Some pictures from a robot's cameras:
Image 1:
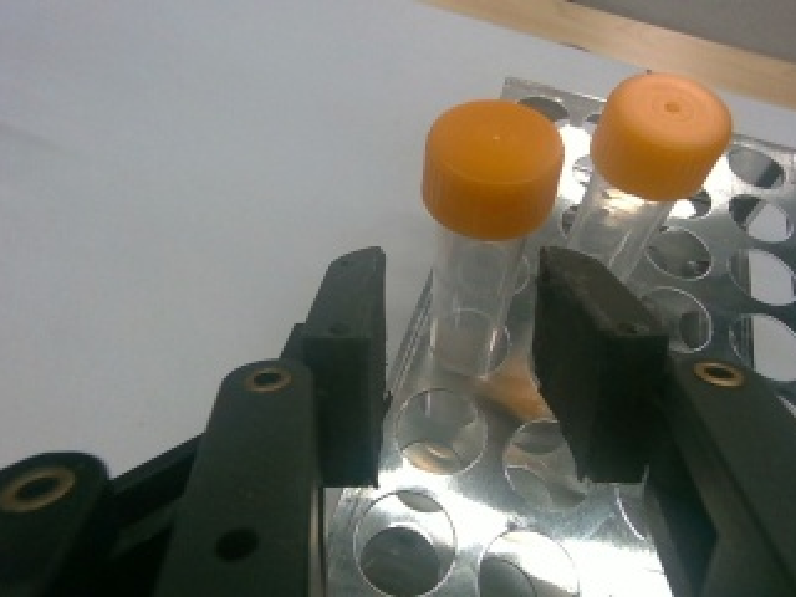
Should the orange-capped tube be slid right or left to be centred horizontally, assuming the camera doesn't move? Left
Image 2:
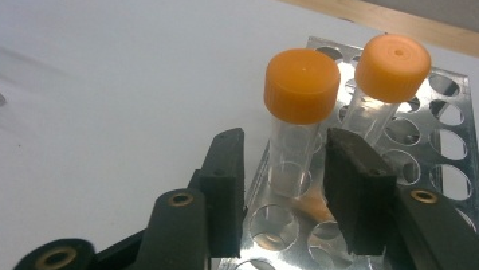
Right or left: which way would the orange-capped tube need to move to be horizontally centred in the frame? Left
